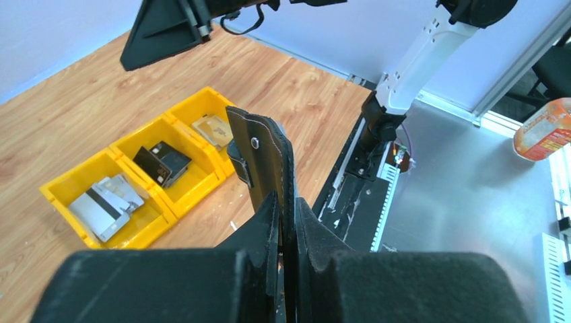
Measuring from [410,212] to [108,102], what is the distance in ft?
2.400

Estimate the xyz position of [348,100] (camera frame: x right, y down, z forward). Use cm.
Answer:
(15.9, -17.6, 79.9)

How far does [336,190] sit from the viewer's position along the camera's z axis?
0.630m

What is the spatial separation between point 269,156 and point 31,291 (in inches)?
21.03

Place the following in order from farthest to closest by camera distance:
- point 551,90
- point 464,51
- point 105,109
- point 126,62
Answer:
point 551,90
point 464,51
point 105,109
point 126,62

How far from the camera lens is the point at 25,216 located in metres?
0.504

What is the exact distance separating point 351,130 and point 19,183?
0.701 meters

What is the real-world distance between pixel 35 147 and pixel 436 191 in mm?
865

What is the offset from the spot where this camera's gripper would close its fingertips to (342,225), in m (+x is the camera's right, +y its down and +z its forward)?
(0.104, 0.104, 0.433)

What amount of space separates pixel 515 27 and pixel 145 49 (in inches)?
30.77

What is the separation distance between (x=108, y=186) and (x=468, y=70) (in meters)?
0.899

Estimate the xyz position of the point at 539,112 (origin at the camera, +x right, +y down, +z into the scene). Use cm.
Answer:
(62.3, -13.1, 71.8)

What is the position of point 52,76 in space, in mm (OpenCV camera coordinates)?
(-578, -214, 696)

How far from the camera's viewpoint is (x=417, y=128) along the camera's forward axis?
77.9 cm

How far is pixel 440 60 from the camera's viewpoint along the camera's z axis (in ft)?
1.604

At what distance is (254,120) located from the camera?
0.458 ft

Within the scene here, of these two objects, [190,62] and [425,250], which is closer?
[425,250]

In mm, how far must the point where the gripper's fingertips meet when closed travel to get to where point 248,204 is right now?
443

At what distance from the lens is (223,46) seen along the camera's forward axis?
85.8 centimetres

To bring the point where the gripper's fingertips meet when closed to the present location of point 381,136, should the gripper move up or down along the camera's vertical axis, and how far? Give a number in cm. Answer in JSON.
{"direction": "up", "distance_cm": 7.6}

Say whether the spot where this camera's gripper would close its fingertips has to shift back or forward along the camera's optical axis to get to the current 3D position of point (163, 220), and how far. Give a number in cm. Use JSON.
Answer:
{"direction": "forward", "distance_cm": 34.8}

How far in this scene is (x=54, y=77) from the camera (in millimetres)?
695

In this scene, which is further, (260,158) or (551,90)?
(551,90)

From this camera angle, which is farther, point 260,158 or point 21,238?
point 21,238

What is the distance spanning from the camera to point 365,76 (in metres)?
0.926

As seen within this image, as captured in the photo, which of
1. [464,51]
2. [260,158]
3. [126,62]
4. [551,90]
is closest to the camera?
[260,158]

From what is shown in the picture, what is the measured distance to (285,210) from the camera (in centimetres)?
11.8
